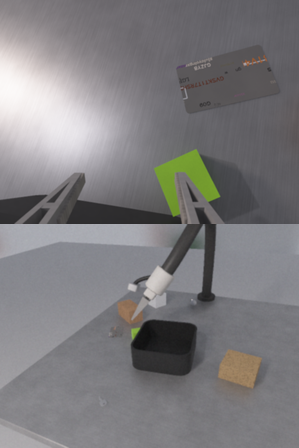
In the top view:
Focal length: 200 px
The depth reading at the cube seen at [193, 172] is 0.146 metres.
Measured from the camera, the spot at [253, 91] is 0.187 metres away.
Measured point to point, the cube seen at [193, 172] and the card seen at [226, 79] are 0.101 metres apart.
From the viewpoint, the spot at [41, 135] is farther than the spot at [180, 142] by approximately 0.041 metres.
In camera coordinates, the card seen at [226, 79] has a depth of 0.196 metres.
